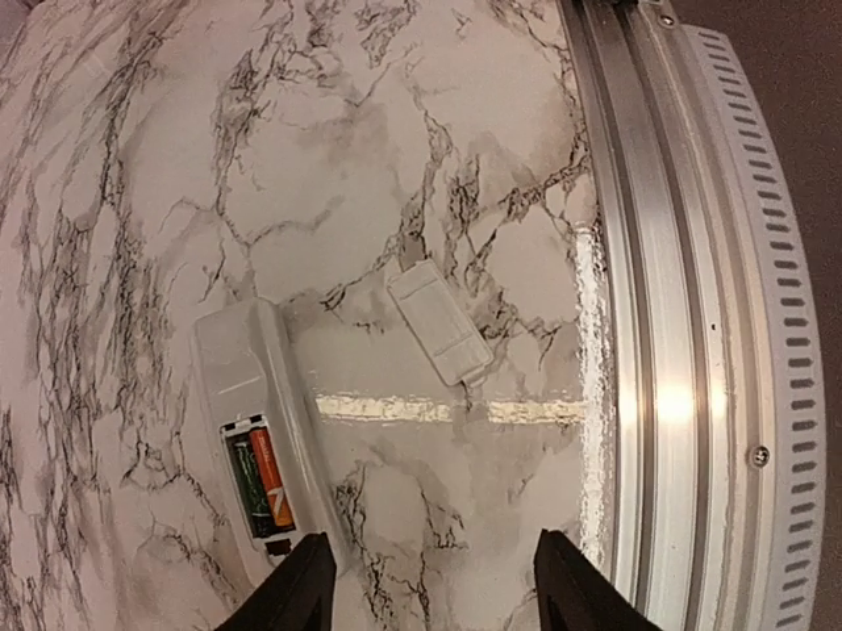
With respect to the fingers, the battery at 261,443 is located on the left.
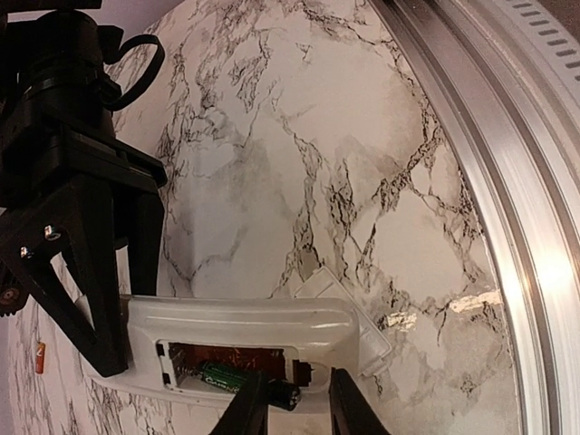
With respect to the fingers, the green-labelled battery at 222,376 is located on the left.
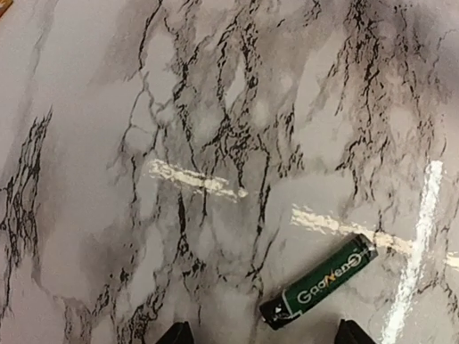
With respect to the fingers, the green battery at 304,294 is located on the right.
